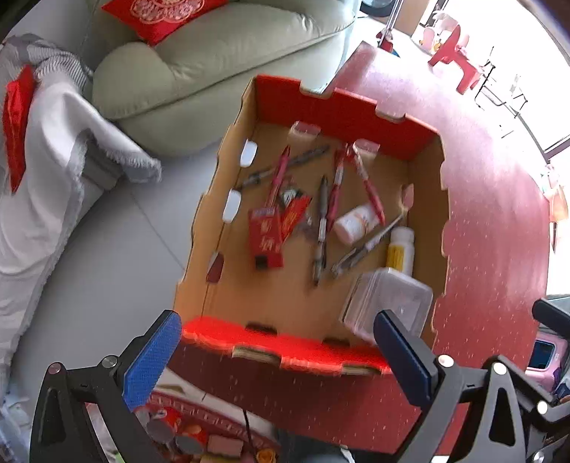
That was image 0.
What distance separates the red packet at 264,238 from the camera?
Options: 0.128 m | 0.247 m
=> 0.247 m
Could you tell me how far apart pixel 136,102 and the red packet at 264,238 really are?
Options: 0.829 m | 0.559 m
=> 0.559 m
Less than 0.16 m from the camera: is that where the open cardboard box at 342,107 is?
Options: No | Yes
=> No
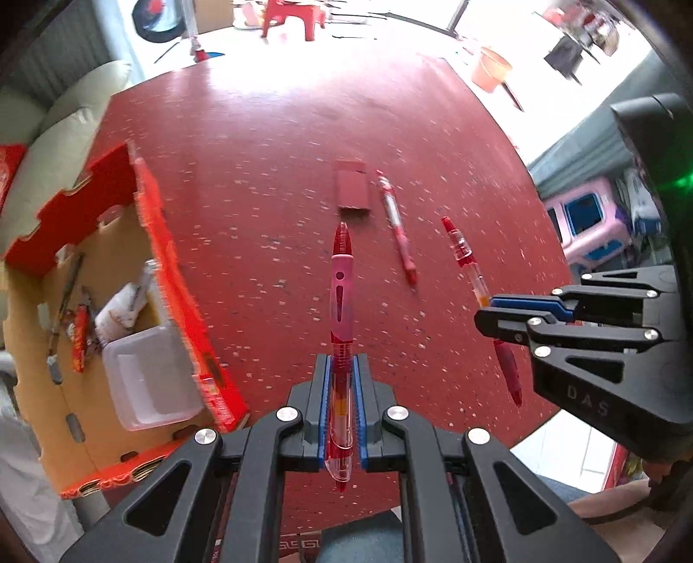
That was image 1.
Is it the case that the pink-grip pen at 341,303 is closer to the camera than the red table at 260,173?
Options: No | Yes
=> Yes
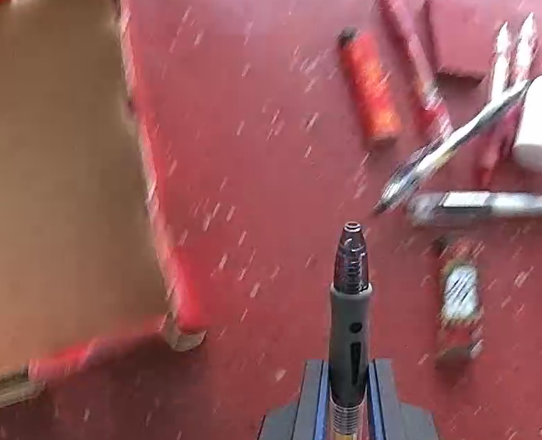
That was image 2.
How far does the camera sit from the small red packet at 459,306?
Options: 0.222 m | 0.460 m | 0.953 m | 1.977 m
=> 0.222 m
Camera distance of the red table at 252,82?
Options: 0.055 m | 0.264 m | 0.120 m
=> 0.264 m
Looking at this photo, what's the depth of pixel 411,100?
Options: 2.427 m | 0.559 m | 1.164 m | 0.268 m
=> 0.268 m
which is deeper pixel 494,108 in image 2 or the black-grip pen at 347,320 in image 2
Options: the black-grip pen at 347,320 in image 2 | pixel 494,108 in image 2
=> pixel 494,108 in image 2
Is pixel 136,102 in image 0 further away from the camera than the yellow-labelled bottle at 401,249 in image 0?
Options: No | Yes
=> Yes
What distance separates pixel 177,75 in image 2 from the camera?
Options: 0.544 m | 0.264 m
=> 0.264 m
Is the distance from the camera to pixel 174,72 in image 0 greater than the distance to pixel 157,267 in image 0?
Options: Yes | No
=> No
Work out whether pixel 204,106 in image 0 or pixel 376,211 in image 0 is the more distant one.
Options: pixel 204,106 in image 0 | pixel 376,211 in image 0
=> pixel 204,106 in image 0
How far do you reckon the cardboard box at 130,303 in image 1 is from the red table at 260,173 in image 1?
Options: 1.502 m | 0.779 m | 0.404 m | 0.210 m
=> 0.210 m
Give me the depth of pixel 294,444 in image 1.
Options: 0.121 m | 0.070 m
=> 0.070 m
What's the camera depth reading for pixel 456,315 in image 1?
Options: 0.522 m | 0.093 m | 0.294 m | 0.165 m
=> 0.294 m
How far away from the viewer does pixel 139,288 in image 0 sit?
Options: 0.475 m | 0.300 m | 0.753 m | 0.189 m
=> 0.753 m
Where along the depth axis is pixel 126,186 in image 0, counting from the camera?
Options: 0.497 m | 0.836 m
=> 0.836 m
